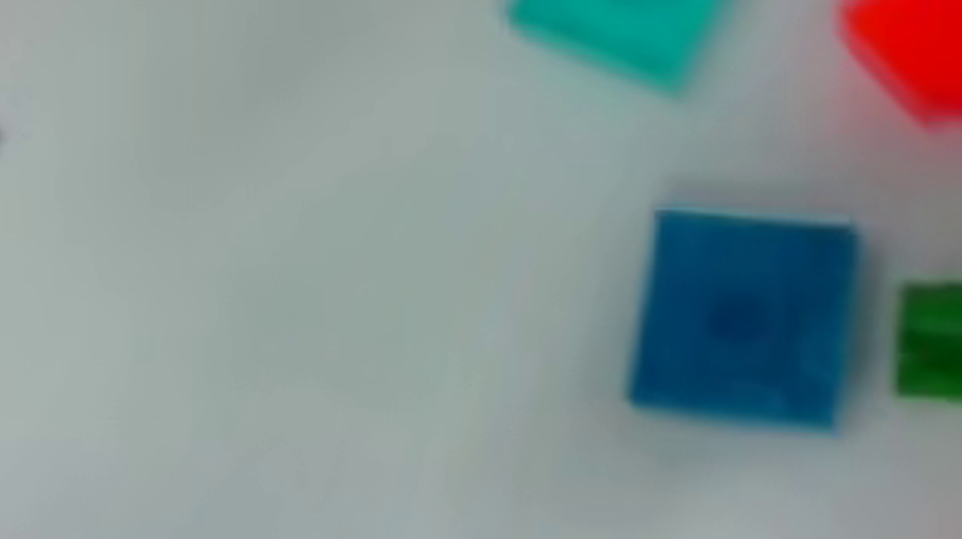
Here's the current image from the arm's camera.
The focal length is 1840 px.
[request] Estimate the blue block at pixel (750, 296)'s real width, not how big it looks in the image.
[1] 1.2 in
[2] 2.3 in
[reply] [1]
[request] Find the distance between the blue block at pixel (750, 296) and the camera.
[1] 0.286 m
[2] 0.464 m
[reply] [1]
